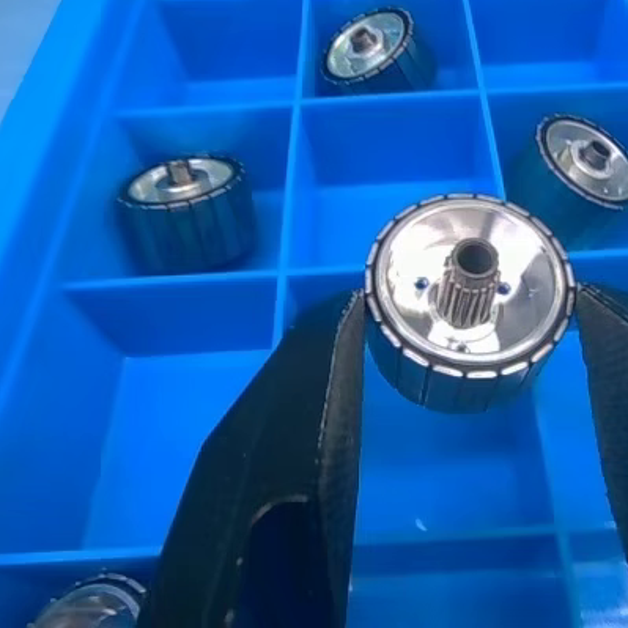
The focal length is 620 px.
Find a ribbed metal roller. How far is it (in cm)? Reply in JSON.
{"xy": [468, 274], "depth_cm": 9.9}
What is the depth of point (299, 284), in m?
0.136
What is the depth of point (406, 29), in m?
0.196
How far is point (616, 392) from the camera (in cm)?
8.4
